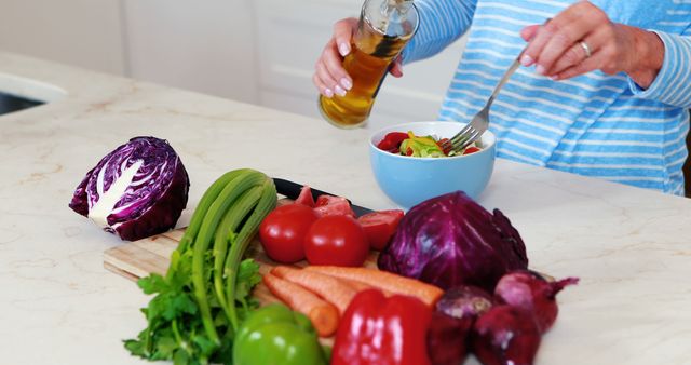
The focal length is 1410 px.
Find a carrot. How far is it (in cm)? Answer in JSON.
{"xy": [384, 282], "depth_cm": 134.9}
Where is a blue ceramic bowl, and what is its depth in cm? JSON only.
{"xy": [431, 170], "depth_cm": 158.5}
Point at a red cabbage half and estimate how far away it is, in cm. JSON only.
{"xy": [454, 244], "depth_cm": 135.1}
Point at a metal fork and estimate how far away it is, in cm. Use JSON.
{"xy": [479, 118], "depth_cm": 163.3}
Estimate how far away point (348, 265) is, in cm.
142.7
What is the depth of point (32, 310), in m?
1.393
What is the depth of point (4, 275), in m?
1.472
